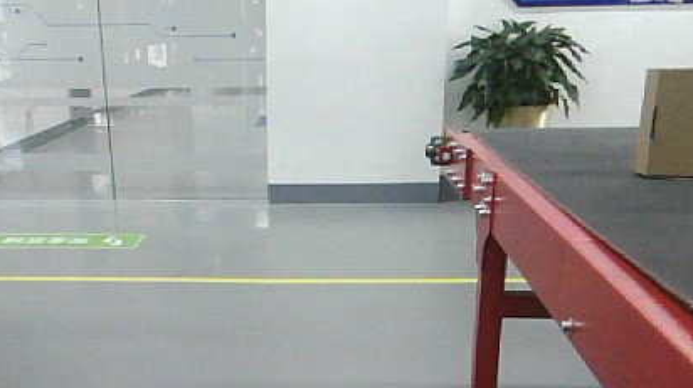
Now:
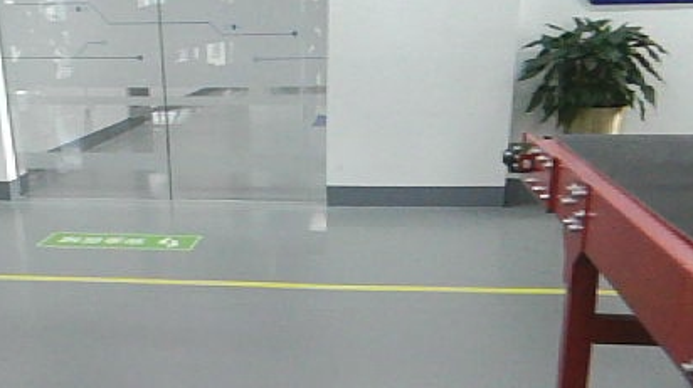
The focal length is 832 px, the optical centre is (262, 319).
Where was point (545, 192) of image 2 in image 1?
[462, 182]
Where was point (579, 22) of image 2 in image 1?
[506, 24]
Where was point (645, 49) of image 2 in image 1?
[567, 49]
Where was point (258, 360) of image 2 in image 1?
[201, 351]
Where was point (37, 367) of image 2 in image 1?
out of view
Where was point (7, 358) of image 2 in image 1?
out of view
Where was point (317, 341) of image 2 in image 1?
[258, 332]
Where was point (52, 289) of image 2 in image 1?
out of view
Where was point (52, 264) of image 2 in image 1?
out of view
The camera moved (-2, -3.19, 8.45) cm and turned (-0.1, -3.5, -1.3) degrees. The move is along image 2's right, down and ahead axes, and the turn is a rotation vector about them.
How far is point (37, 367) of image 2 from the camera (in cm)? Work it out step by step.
Match in image 1: out of view, so can't triangulate
Depth by eye: about 249.8 cm
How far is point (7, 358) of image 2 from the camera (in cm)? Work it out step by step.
Match in image 1: out of view, so can't triangulate
Depth by eye: about 255.9 cm
